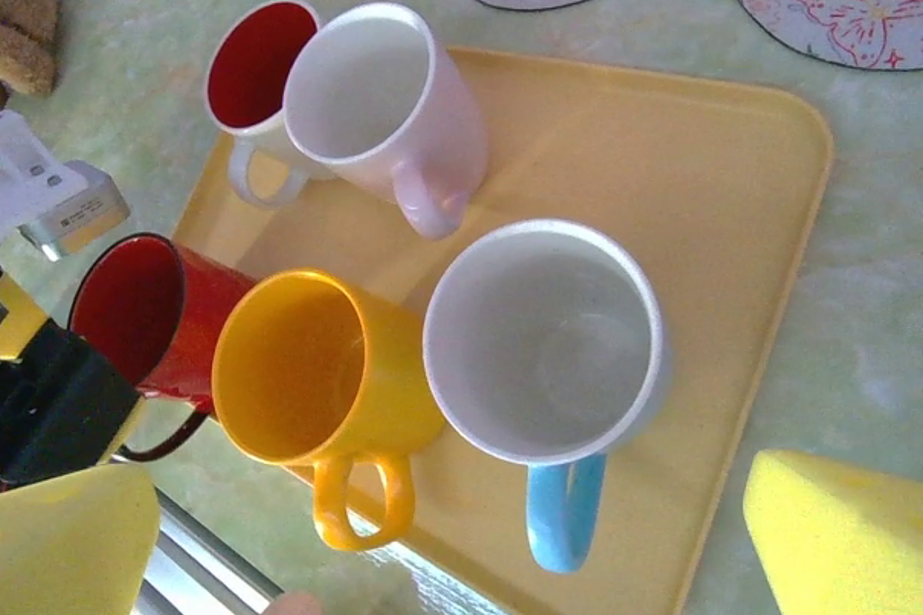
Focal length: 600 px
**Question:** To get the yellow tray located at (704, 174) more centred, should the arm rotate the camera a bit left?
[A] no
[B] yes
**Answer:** [A]

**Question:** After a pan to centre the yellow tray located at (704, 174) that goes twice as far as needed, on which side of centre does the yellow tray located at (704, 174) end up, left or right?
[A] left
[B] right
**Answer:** [A]

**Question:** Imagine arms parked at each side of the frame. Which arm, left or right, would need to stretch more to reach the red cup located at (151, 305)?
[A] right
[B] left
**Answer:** [A]

